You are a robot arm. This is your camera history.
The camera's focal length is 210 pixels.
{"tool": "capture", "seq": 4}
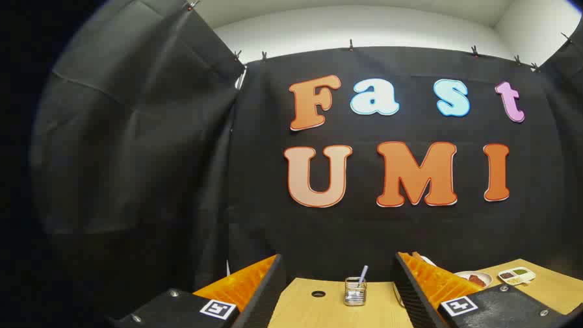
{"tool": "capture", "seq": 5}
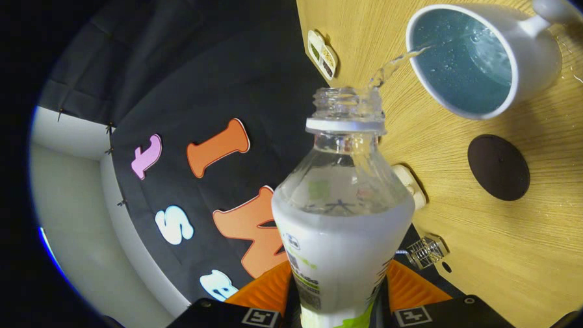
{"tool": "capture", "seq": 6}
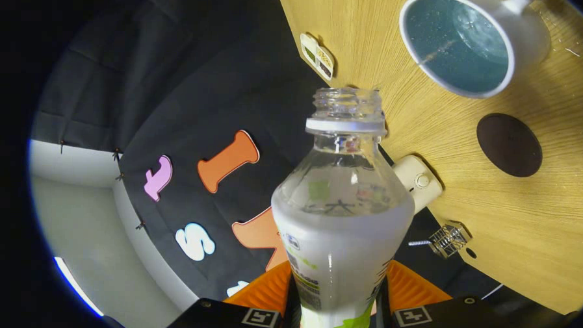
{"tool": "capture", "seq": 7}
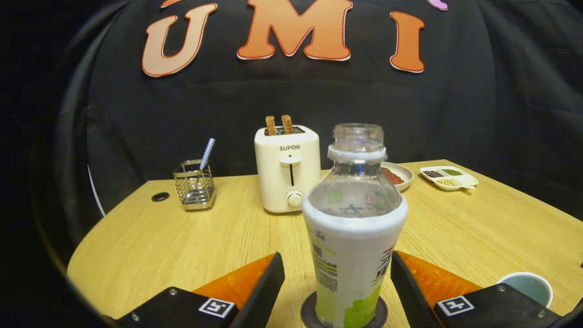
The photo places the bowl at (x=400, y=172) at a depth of 538 millimetres.
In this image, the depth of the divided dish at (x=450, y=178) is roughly 478 millimetres.
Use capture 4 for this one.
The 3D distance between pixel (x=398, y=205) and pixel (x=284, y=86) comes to 897 millimetres.
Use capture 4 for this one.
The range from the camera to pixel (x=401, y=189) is 773 millimetres.
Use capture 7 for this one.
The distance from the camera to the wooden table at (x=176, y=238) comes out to 333 millimetres.
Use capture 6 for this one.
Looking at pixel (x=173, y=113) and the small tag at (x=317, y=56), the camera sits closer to the small tag at (x=317, y=56).
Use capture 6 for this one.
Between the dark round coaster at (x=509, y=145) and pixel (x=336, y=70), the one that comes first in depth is the dark round coaster at (x=509, y=145).
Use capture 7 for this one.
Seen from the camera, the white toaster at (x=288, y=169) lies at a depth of 382 millimetres.
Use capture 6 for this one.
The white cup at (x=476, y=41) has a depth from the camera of 128 millimetres.
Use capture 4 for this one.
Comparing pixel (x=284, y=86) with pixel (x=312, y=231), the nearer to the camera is pixel (x=312, y=231).
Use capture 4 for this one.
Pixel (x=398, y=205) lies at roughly 762 millimetres from the camera.
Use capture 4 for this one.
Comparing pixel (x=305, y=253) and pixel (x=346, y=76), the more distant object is pixel (x=346, y=76).
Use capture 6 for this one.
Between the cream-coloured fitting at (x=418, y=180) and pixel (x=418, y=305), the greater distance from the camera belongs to the cream-coloured fitting at (x=418, y=180).
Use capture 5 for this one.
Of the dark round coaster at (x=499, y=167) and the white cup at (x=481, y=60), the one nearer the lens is the white cup.
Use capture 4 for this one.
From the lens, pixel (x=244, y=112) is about 1131 millimetres away.
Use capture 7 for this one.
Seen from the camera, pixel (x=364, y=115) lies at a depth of 654 millimetres.
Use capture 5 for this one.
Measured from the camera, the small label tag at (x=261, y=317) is 68 millimetres away.
